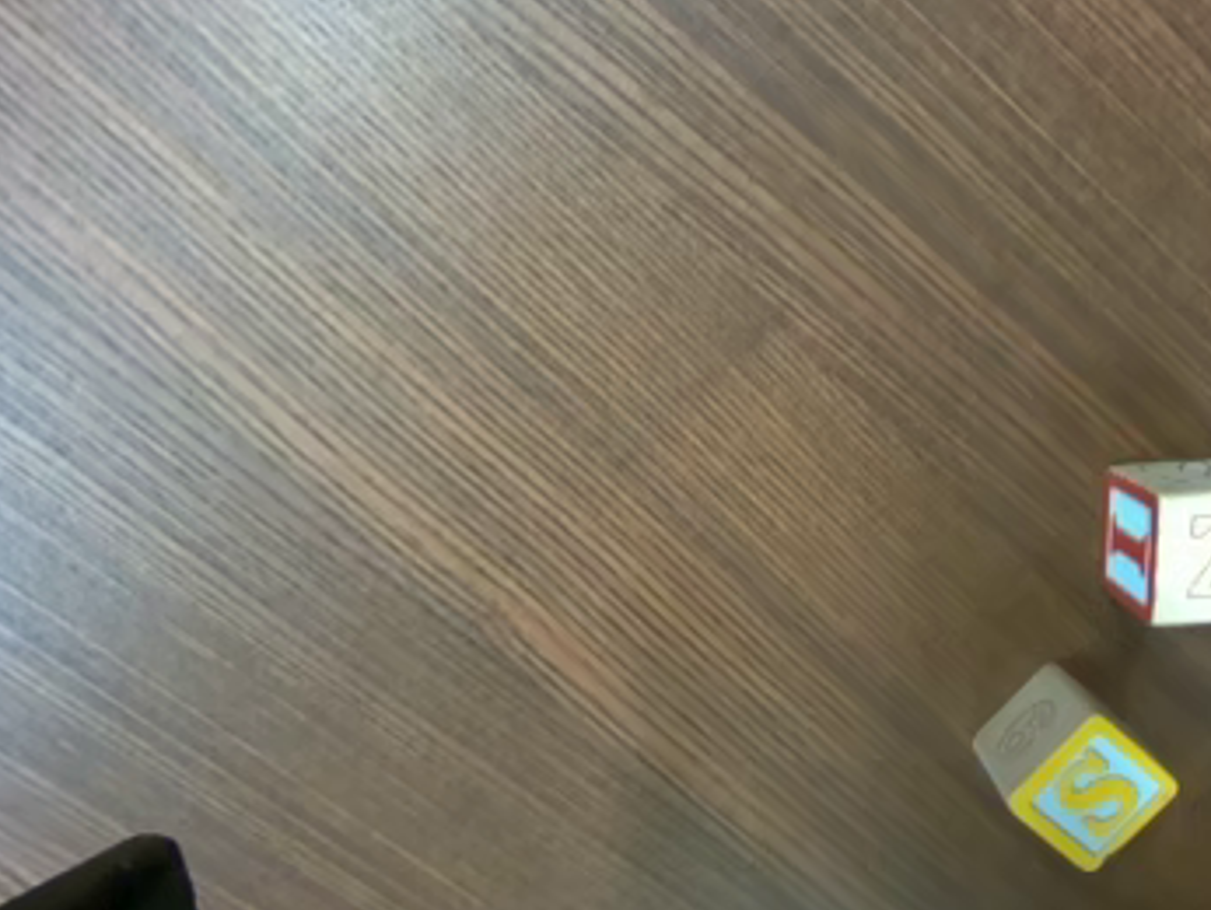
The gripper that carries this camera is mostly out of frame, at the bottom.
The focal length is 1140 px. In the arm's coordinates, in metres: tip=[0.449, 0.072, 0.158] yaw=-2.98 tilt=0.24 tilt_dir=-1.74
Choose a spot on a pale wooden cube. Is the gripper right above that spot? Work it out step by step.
Pale wooden cube: at (1198, 530)
Spot straight below the gripper: (690, 475)
Gap right in the picture ≈ 0.107 m
Gap up in the picture ≈ -0.006 m
Picture right, in the arm's axes = (cos(yaw), sin(yaw)) = (cos(-2.98), sin(-2.98)) = (-0.987, -0.161)
Picture up, in the arm's axes = (-sin(yaw), cos(yaw)) = (0.161, -0.987)
Move = gap right × picture right + gap up × picture up = 0.107 × (-0.987, -0.161) + (-0.006) × (0.161, -0.987) = (-0.107, -0.011) m
Goal = tip + move = (0.449, 0.072) + (-0.107, -0.011) = (0.342, 0.061) m
Distance to move = √((-0.107)² + (-0.011)²) = 0.108 m
Lined up (within 0.02 m)? 0.108 ≥ 0.02, so no
